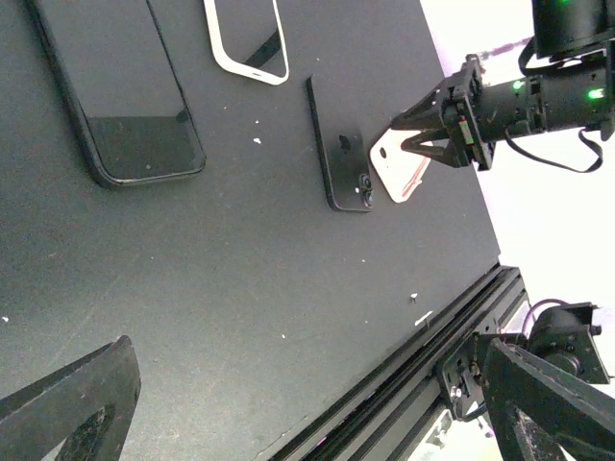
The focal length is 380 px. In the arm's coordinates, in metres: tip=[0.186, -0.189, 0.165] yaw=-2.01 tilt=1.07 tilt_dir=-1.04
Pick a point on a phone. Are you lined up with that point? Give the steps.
Phone: at (127, 106)
Where the gripper would land, going straight down: (102, 367)
Offset right in the image ~ -0.018 m (measured in the arm's xy plane; from this camera angle, the point appears right of the landing spot)
Offset up in the image ~ 0.152 m
Image right, in the arm's axes = (cos(yaw), sin(yaw)) = (cos(-2.01), sin(-2.01)) = (-0.425, -0.905)
Image up, in the arm's axes = (-sin(yaw), cos(yaw)) = (0.905, -0.425)
Move = offset right * image right + offset up * image up = -0.018 * (-0.425, -0.905) + 0.152 * (0.905, -0.425) = (0.145, -0.048) m
Goal = tip + move = (0.186, -0.189) + (0.145, -0.048) = (0.331, -0.237) m
Length of the move = sqrt(0.145**2 + (-0.048)**2) = 0.153 m
Lined up (within 0.02 m)? 0.153 >= 0.02, so no
